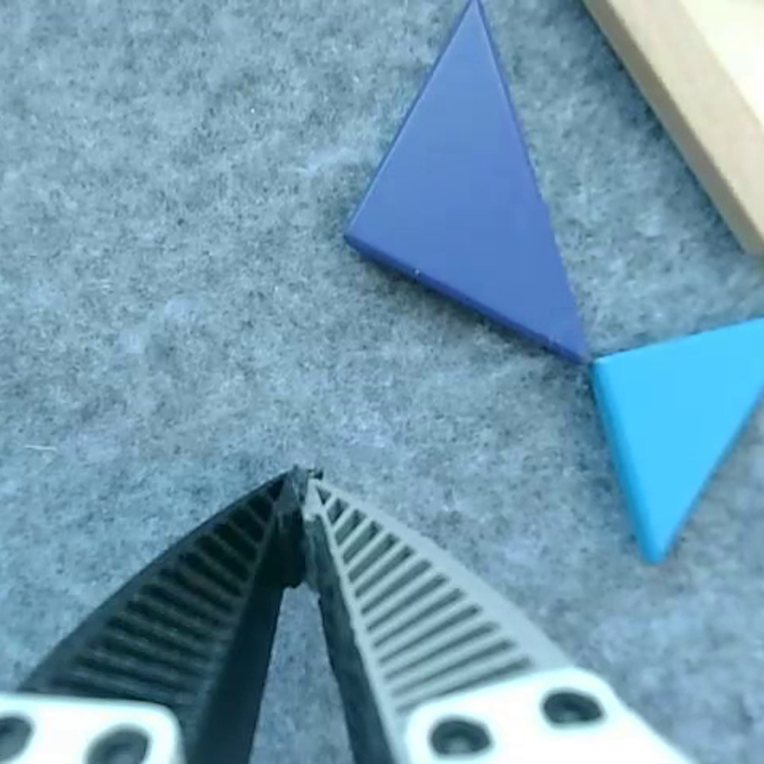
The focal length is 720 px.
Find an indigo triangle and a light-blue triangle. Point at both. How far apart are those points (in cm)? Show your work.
Indigo triangle: pixel (470, 206), depth ≈ 12.2 cm
Light-blue triangle: pixel (680, 409), depth ≈ 11.4 cm
Difference in the image plane ≈ 4.6 cm
Depth difference = 12.2 - 11.4 = 0.8 cm
Straight-line distance = √(difference in the image plane² + depth difference²) = √(4.6² + 0.8²) = 4.7 cm
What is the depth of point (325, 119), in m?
0.14
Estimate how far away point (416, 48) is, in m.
0.13
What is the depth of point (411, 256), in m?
0.12
